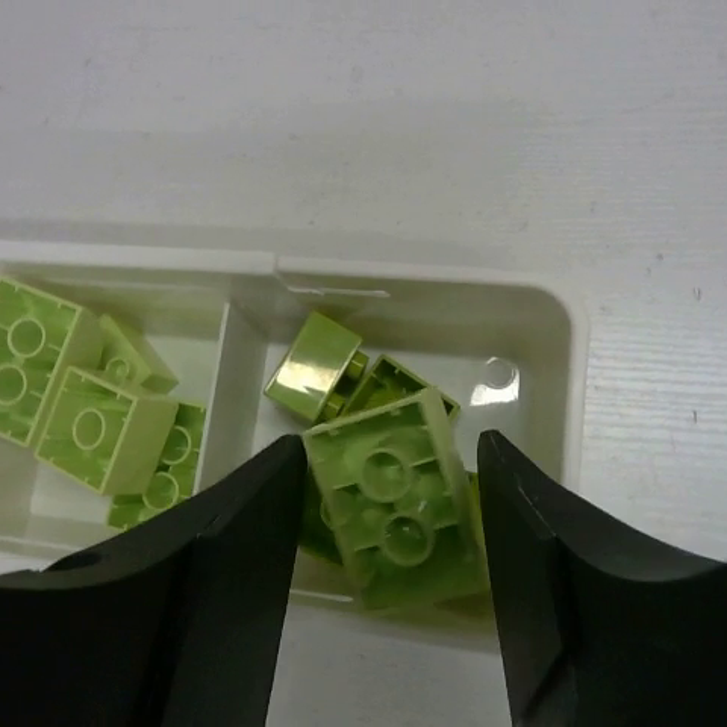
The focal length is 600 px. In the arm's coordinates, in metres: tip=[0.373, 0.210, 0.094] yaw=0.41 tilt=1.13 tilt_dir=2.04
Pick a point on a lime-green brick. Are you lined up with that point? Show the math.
Lime-green brick: at (394, 509)
Spot straight below the gripper: (405, 454)
Gap right in the image ≈ -0.003 m
Gap up in the image ≈ -0.015 m
Image right, in the arm's axes = (cos(yaw), sin(yaw)) = (cos(0.41), sin(0.41)) = (0.917, 0.399)
Image up, in the arm's axes = (-sin(yaw), cos(yaw)) = (-0.399, 0.917)
Move = gap right * image right + gap up * image up = -0.003 * (0.917, 0.399) + (-0.015) * (-0.399, 0.917) = (0.003, -0.015) m
Target = tip + move = (0.373, 0.210) + (0.003, -0.015) = (0.376, 0.195) m
Distance to move = sqrt(0.003^2 + (-0.015)^2) = 0.015 m
Lined up (within 0.02 m)? 0.015 < 0.02, so yes
